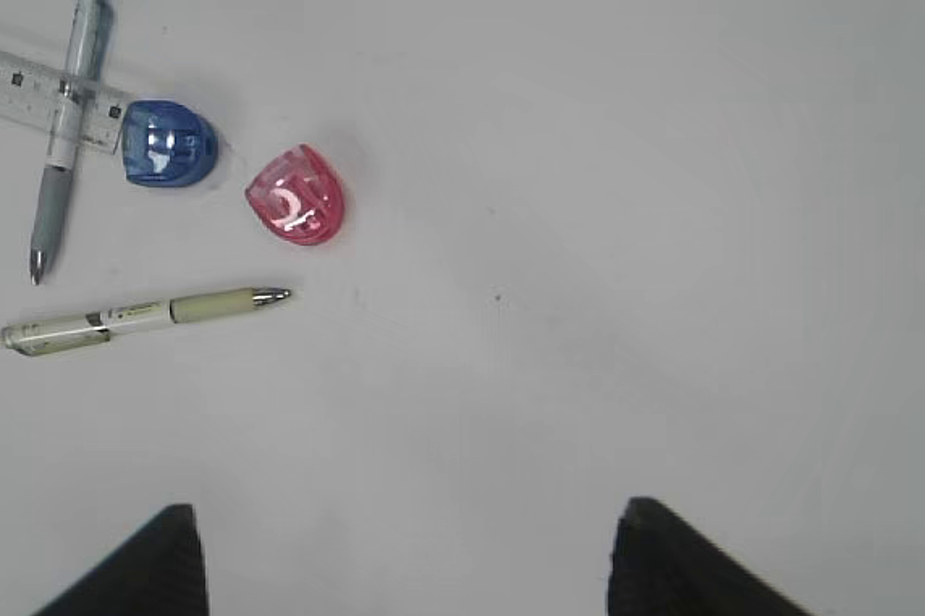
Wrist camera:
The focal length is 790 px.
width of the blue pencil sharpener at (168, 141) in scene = 4.1 centimeters
